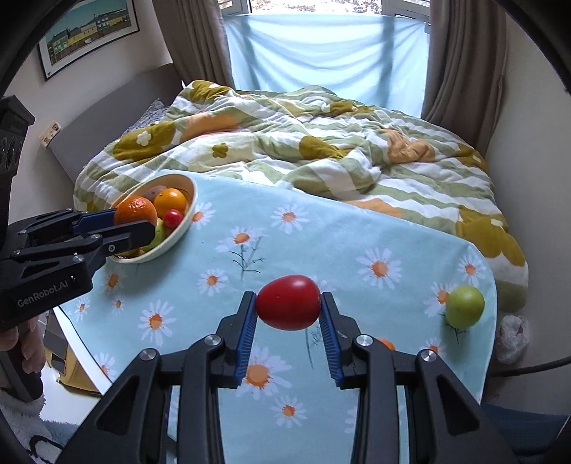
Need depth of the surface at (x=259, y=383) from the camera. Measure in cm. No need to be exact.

around 20cm

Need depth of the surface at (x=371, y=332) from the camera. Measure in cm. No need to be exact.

around 22cm

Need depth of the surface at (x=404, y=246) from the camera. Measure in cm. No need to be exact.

around 27cm

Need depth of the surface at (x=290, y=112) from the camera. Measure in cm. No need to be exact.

around 87cm

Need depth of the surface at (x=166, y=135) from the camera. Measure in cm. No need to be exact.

around 78cm

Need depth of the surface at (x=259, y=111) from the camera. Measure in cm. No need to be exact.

around 83cm

